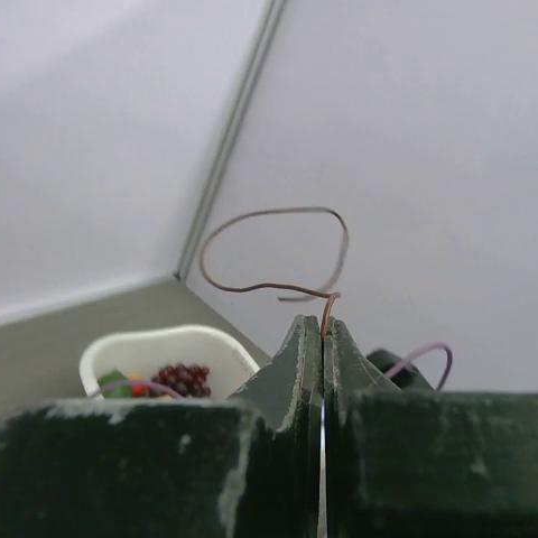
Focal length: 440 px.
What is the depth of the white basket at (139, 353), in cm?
73.0
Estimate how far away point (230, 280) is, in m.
1.178
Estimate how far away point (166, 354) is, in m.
0.817
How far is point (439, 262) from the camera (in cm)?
91.0
